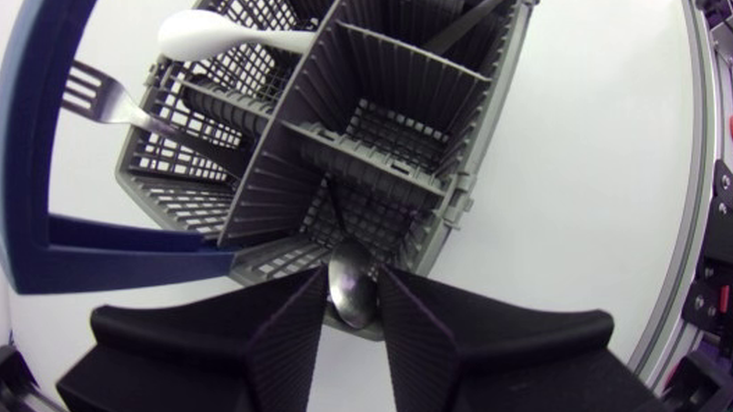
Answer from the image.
Find the distance between the point at (x=430, y=151) and the point at (x=522, y=241). Use metres. Leave out the unit. Answer: 0.098
How long would a straight line from the point at (x=349, y=407) to the point at (x=580, y=262) be, in metres? Leave out the unit. Answer: 0.223
What's the distance from my viewpoint to the point at (x=580, y=262), in metres? Leave out the unit. Answer: 0.211
How far does the camera sit from the point at (x=430, y=151), in metres? Leave out the unit. Answer: 0.218
Say how much deeper the point at (x=349, y=407) sits than the point at (x=271, y=216). Use metres. Leave out the unit. Answer: 0.059
How far does the point at (x=590, y=244) lie from the point of view of this shot, in metres? Leave out the unit. Answer: 0.210
Range to the point at (x=522, y=241), in metres? Leave out the unit. Answer: 0.216
